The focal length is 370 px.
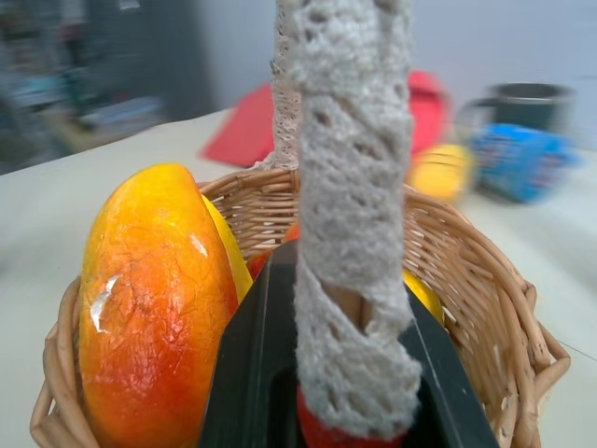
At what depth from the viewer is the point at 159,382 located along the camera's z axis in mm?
93

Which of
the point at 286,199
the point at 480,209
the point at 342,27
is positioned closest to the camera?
the point at 342,27

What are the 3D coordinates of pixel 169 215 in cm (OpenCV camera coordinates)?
(-3.7, -0.2, 11.0)

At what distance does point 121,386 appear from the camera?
92 millimetres

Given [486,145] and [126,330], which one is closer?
[126,330]

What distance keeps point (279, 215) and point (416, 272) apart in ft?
0.322

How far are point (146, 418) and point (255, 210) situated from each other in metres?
0.175

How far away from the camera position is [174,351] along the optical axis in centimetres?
9.5

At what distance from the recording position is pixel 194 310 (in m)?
0.099

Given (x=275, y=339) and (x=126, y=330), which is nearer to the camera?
(x=275, y=339)

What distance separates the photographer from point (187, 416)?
0.094 m

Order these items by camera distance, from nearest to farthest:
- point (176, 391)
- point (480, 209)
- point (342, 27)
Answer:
1. point (342, 27)
2. point (176, 391)
3. point (480, 209)

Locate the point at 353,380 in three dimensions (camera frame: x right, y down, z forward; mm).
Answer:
(9, 25, 58)

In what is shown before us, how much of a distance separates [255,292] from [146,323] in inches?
1.57

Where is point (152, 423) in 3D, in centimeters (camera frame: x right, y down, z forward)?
(-3.6, 5.1, 9.3)

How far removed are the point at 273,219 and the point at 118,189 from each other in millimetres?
143

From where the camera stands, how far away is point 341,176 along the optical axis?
5.6 centimetres

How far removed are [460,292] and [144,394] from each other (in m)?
0.162

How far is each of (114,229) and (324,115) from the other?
0.251 feet

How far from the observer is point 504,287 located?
0.155 m

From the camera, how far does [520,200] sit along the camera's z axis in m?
0.397

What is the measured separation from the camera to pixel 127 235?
10.4 cm
